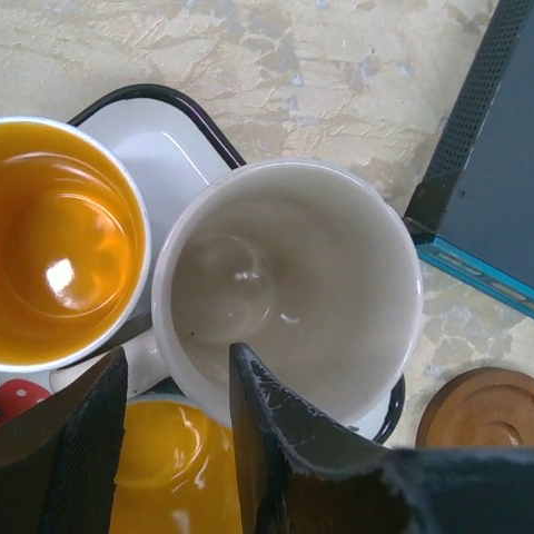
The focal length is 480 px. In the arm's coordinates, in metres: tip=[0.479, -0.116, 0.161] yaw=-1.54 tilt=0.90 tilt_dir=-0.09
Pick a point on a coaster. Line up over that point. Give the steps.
Coaster: pixel (492, 408)
Going straight down, the gripper lands at: (179, 350)
Error right in the picture: about 0.221 m
Error up in the picture: about -0.054 m
Picture right, in the arm's axes = (cos(yaw), sin(yaw)) = (cos(-1.54), sin(-1.54)) = (0.031, -1.000)
Picture up, in the arm's axes = (-sin(yaw), cos(yaw)) = (1.000, 0.031)
Move = error right * picture right + error up * picture up = 0.221 * (0.031, -1.000) + (-0.054) * (1.000, 0.031) = (-0.047, -0.223) m
Target = tip + move = (0.479, -0.116) + (-0.047, -0.223) = (0.432, -0.339) m
Distance to move = sqrt((-0.047)^2 + (-0.223)^2) = 0.228 m
Lined up before moving (within 0.02 m)? 0.228 >= 0.02, so no
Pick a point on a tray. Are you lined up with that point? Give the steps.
Tray: pixel (165, 138)
Going straight down, the gripper lands at: (179, 350)
Error right in the picture: about 0.003 m
Error up in the picture: about 0.113 m
Picture right, in the arm's axes = (cos(yaw), sin(yaw)) = (cos(-1.54), sin(-1.54)) = (0.031, -1.000)
Picture up, in the arm's axes = (-sin(yaw), cos(yaw)) = (1.000, 0.031)
Move = error right * picture right + error up * picture up = 0.003 * (0.031, -1.000) + 0.113 * (1.000, 0.031) = (0.113, 0.001) m
Target = tip + move = (0.479, -0.116) + (0.113, 0.001) = (0.592, -0.115) m
Distance to move = sqrt(0.113^2 + 0.001^2) = 0.113 m
Lined up (within 0.02 m)? 0.113 >= 0.02, so no
